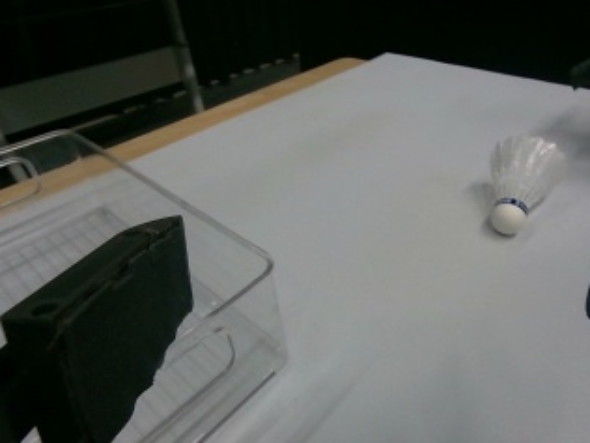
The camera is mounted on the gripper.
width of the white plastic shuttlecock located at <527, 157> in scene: 5cm.
